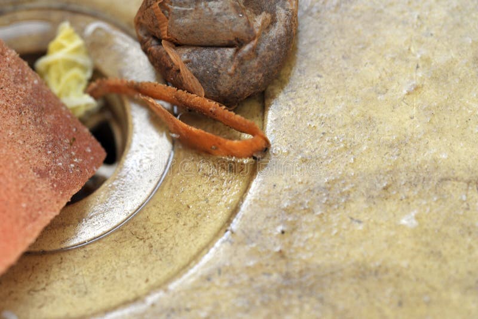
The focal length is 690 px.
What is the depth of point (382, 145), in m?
0.132
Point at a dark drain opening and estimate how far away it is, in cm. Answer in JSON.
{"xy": [107, 163], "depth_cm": 16.9}
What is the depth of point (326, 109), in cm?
13.6
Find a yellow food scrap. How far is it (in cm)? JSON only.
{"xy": [68, 69], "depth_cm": 15.8}
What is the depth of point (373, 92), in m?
0.136
